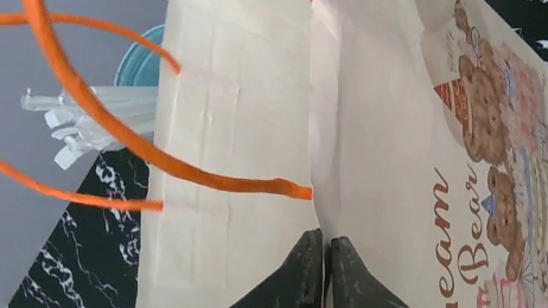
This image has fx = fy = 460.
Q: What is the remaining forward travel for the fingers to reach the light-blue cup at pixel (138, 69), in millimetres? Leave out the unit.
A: 277
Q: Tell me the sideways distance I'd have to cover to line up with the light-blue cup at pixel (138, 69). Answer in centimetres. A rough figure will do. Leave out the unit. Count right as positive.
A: -18
